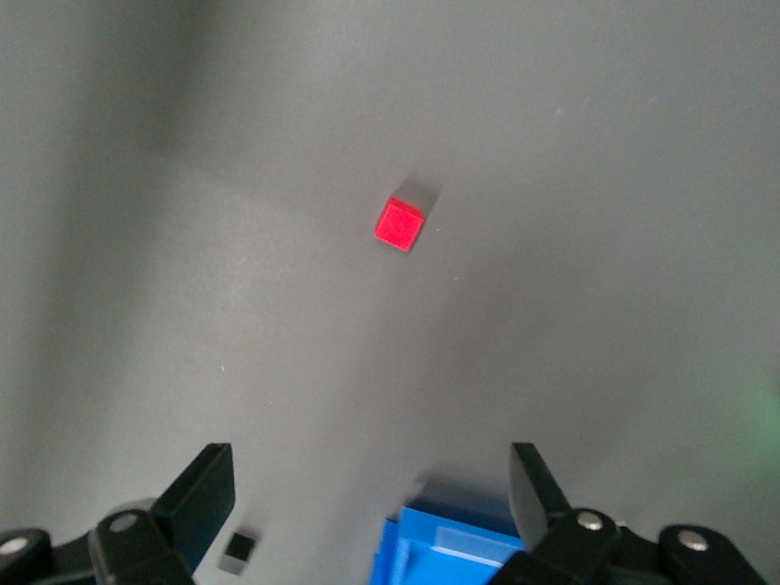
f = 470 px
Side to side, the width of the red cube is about 4.0 centimetres.
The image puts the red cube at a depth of 45.6 centimetres.
